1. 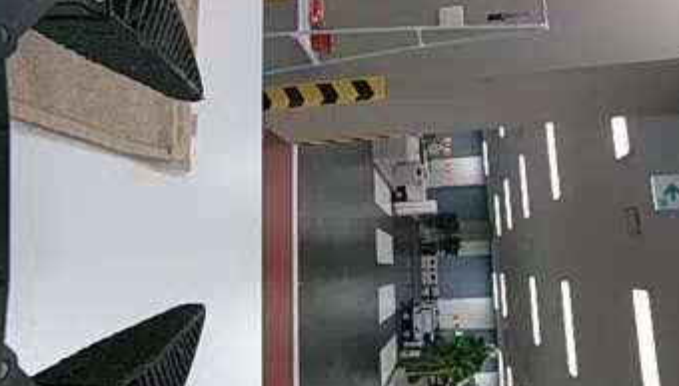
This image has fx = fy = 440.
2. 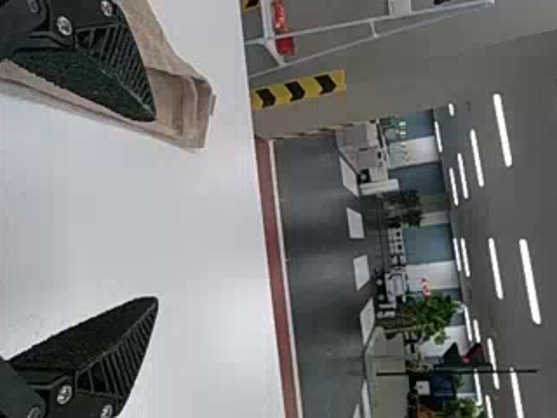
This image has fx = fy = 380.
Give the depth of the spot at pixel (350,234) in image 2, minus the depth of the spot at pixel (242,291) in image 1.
624 cm
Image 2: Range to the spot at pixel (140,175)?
37 cm
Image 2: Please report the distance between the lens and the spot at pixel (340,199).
629 cm
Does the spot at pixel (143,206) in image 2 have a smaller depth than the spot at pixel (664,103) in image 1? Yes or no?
yes
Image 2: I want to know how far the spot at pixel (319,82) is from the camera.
221 cm
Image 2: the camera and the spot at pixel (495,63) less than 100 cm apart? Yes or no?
no
